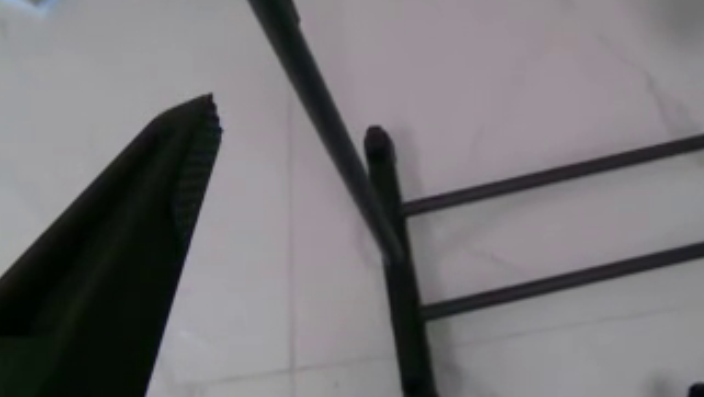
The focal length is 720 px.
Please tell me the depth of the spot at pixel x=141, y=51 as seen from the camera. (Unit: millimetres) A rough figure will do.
1154mm.
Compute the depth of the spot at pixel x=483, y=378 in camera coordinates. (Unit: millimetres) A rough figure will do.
820mm.
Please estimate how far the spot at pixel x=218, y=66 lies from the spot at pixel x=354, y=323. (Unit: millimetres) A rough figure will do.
469mm.
